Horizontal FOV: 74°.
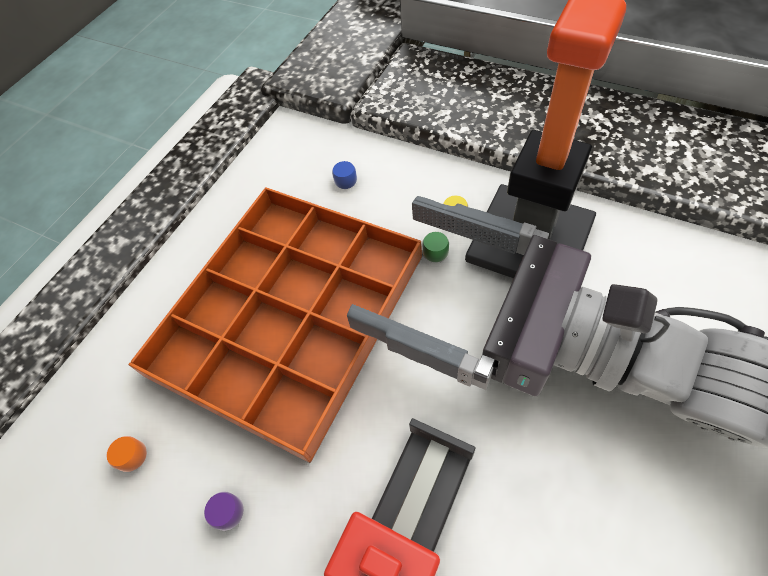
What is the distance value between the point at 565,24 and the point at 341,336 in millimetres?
296

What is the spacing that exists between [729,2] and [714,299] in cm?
43.3

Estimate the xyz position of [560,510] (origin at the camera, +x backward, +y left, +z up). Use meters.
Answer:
(-0.381, -0.131, -0.166)

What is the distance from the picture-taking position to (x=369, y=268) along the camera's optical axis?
50.1cm

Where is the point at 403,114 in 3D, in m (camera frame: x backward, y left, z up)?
(-0.588, -0.022, 0.200)

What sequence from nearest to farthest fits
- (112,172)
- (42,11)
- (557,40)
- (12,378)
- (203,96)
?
(557,40)
(12,378)
(203,96)
(112,172)
(42,11)

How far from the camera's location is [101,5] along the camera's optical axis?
2402 mm

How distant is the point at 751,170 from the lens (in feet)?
1.65

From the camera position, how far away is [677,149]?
0.53m

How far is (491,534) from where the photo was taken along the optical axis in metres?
0.38

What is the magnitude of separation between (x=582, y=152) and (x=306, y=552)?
37.7cm

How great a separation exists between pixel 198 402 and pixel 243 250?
167mm

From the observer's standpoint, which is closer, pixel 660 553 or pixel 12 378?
pixel 660 553

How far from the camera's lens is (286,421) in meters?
0.43

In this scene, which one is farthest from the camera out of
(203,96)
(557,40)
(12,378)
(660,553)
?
(203,96)

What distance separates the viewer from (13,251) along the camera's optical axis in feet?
5.57

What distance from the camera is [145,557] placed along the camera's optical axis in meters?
0.39

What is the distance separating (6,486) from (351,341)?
12.20 inches

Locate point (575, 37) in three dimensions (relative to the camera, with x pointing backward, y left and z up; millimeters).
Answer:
(-302, -113, 148)

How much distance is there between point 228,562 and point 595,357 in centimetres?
30.8

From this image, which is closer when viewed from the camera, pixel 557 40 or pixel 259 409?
pixel 557 40

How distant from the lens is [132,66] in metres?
2.17
